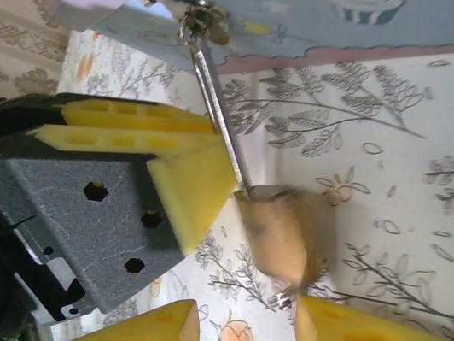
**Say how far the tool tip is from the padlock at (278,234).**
2.4 cm.

